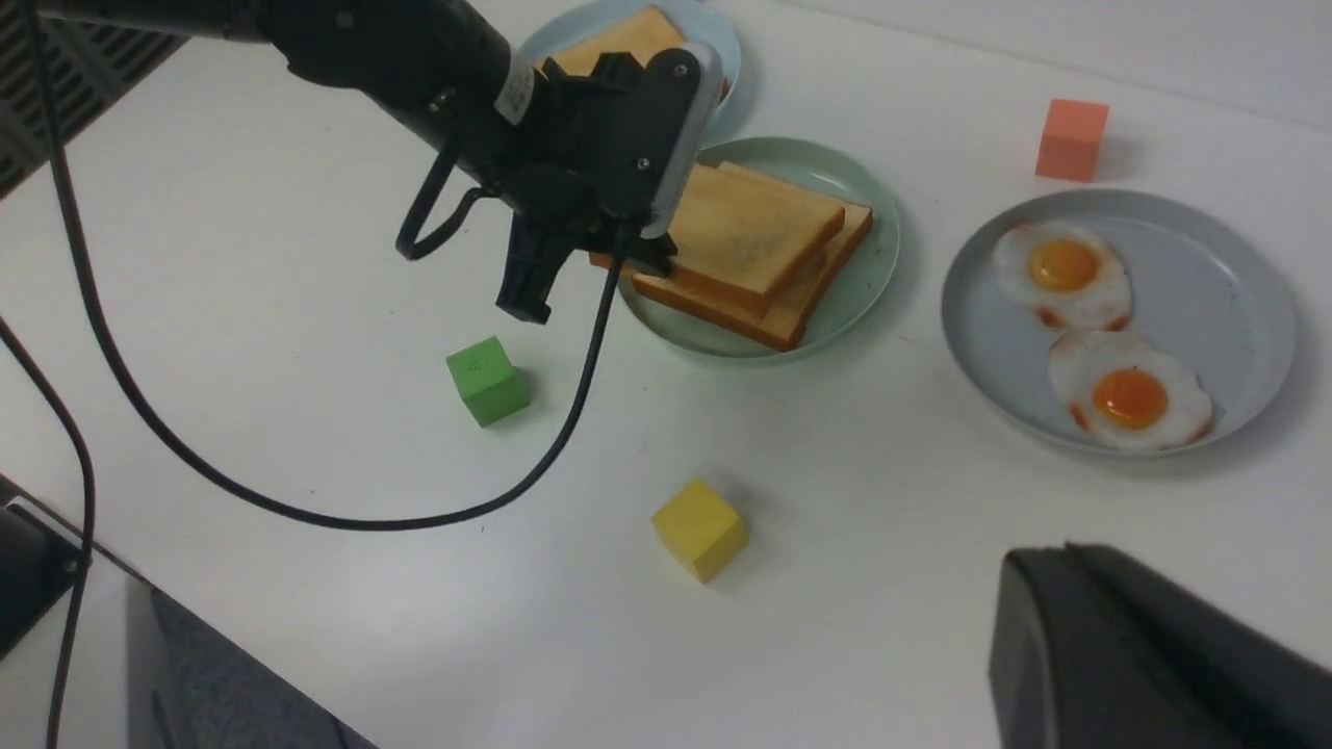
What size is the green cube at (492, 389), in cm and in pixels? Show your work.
Physical size: about 4.7 cm
Edge pixels: (471, 346), (505, 415)
Size in the image = sqrt((505 - 471)^2 + (415 - 346)^2) = 77 px
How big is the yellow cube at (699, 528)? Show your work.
Physical size: about 4.5 cm
Edge pixels: (671, 500), (730, 559)
Size in the image = sqrt((730 - 671)^2 + (559 - 500)^2) = 83 px
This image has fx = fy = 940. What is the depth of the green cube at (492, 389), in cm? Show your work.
Depth = focal length * physical size / size in the image = 940 * 4.7 / 77 = 57.4 cm
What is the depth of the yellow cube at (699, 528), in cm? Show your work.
Depth = focal length * physical size / size in the image = 940 * 4.5 / 83 = 51.0 cm
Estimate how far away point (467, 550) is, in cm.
54.7
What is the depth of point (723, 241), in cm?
58.0
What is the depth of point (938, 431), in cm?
53.6
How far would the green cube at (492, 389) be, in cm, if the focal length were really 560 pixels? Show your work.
Depth = focal length * physical size / size in the image = 560 * 4.7 / 77 = 34.2 cm
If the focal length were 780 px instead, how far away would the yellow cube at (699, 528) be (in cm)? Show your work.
Depth = focal length * physical size / size in the image = 780 * 4.5 / 83 = 42.3 cm
